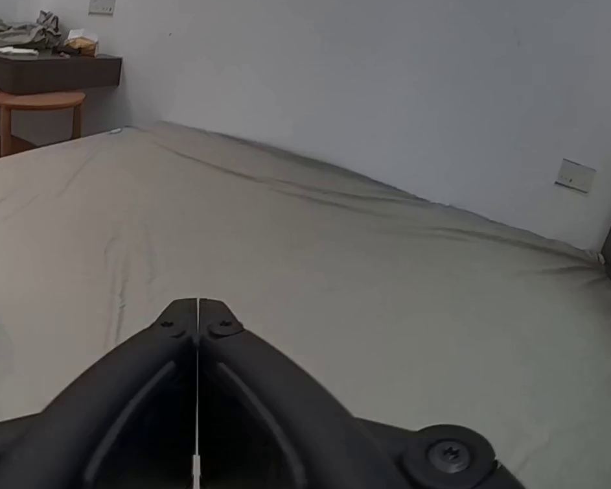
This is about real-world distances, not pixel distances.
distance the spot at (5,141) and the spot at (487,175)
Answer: roughly 173.7cm
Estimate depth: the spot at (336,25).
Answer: Its depth is about 116.5cm.
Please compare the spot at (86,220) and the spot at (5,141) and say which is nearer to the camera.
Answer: The spot at (86,220) is nearer the lens.
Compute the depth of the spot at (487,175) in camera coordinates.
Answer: I'd say 128.2cm.
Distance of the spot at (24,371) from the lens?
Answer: About 36.1cm from the camera.
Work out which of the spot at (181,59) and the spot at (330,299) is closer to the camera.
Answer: The spot at (330,299).
